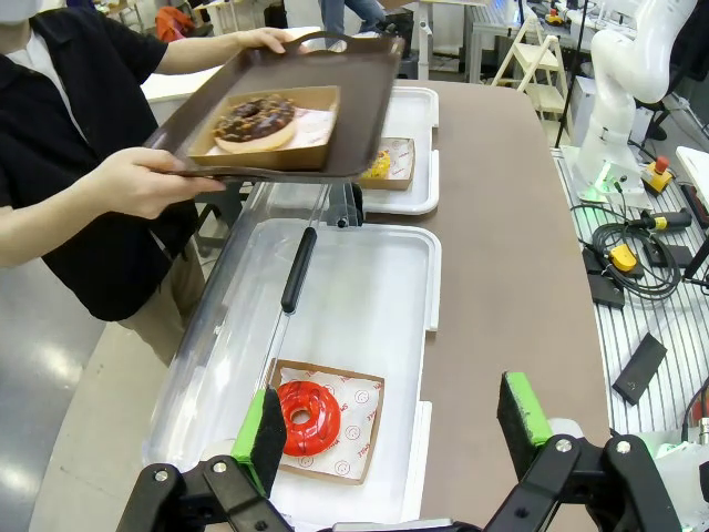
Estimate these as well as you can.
Operator: How far is the point at (509, 276) located from the point at (78, 273), in millimeters? Leave out the unit.
Robot: 691
Operator: Which one is less deep in the scene, the point at (40, 440) or the point at (280, 341)?
Robot: point at (280, 341)
Operator: how far away is the point at (40, 440) from the point at (605, 206)
Measure in millimeters. Leave out the unit.
Robot: 2263
